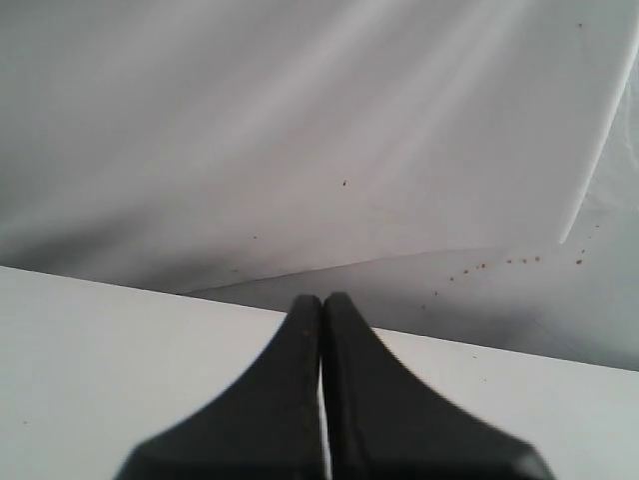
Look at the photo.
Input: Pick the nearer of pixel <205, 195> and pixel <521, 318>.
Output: Pixel <205, 195>
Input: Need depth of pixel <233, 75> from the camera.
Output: 62.9 centimeters
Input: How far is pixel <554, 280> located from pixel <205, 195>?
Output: 58.3 centimeters
